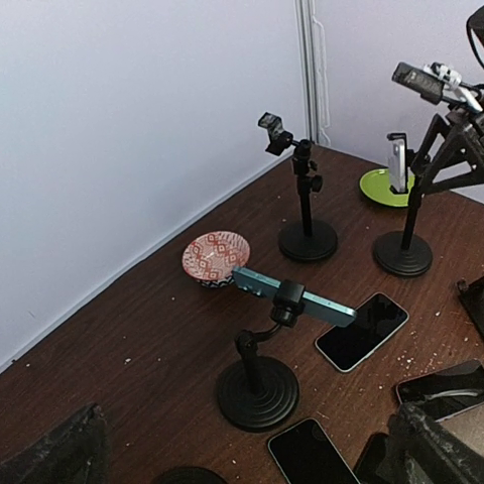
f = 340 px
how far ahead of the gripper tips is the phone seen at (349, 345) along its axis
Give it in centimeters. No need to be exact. 31 cm.
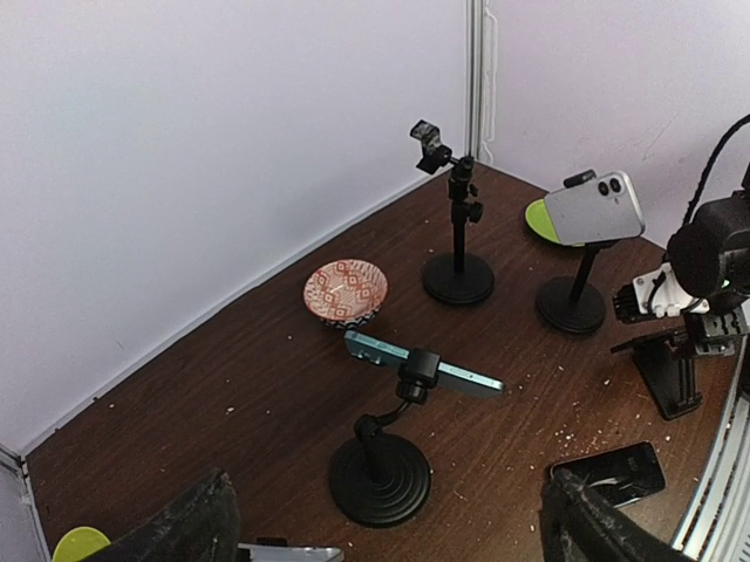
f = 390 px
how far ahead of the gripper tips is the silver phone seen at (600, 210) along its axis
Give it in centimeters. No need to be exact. 32 cm.
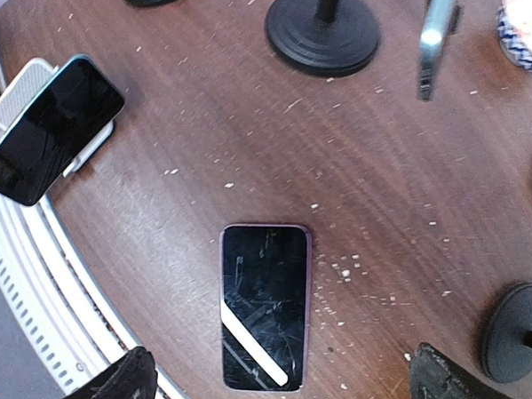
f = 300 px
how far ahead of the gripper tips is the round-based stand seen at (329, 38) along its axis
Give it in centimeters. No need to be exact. 22 cm.
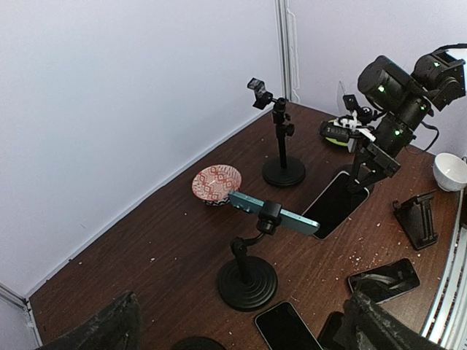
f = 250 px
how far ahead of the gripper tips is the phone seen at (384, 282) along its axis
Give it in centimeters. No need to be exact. 21 cm.
